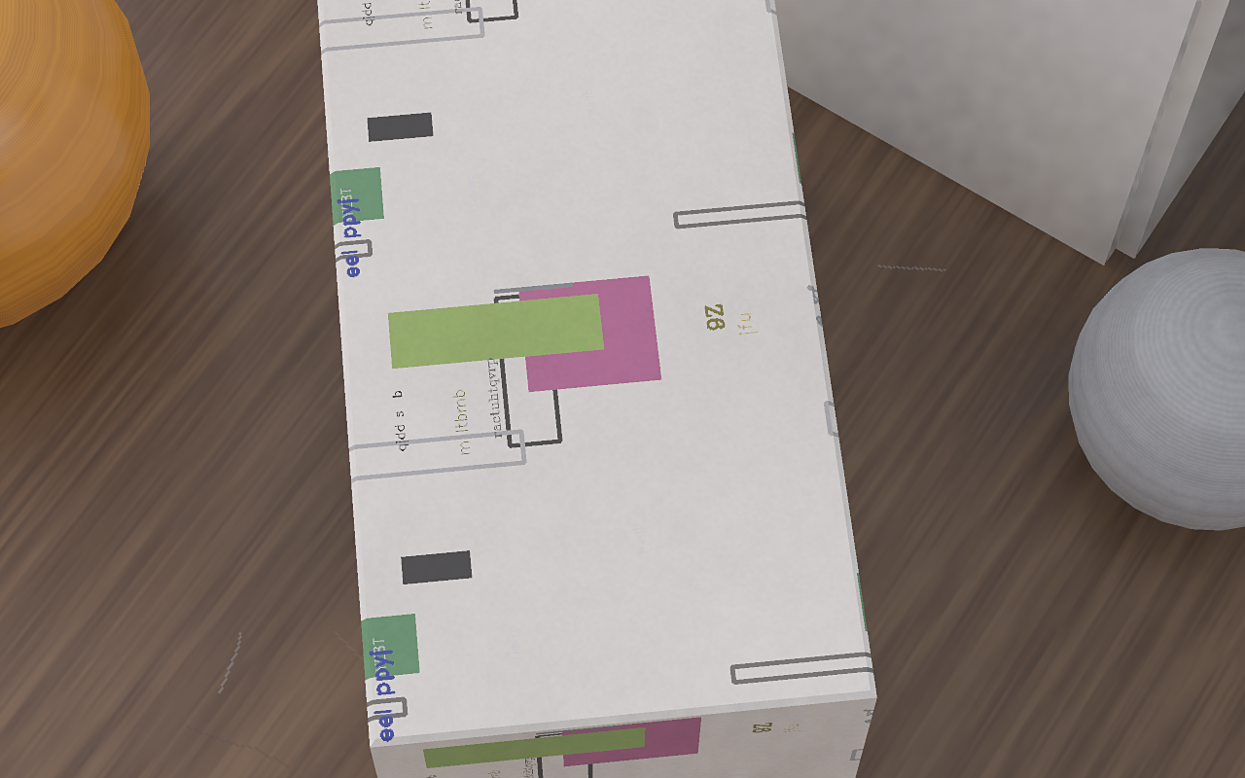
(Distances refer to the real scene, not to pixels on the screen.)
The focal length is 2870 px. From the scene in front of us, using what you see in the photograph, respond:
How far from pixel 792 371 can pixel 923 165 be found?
0.338 feet

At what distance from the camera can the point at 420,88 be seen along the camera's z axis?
40.0cm

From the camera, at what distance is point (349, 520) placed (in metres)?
0.45

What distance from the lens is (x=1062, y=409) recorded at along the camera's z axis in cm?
45.7

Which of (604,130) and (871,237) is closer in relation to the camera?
(604,130)

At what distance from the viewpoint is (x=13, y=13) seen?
0.42 metres

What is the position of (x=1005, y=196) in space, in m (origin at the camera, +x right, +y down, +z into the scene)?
(0.063, -0.031, 0.468)

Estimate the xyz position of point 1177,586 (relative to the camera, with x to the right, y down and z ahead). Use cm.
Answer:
(8.6, 3.1, 44.5)

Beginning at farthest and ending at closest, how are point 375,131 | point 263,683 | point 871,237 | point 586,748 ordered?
point 871,237, point 263,683, point 375,131, point 586,748

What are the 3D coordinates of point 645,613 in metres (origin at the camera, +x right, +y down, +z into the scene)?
(0.003, 0.029, 0.368)

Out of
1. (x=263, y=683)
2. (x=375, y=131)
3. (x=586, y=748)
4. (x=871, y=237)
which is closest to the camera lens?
(x=586, y=748)

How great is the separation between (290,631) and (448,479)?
0.08 metres

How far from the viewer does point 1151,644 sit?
0.44 m

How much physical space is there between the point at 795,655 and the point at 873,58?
0.13 metres

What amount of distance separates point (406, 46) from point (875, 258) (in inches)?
3.97

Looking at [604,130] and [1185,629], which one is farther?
[1185,629]

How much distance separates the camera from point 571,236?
39.0 centimetres

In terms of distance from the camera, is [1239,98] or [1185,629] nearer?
[1185,629]

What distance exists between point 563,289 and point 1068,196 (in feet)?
0.35

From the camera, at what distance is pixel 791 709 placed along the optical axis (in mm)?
365

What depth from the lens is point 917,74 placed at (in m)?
0.45

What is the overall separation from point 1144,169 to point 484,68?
11.0cm

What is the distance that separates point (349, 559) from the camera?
44.6 centimetres
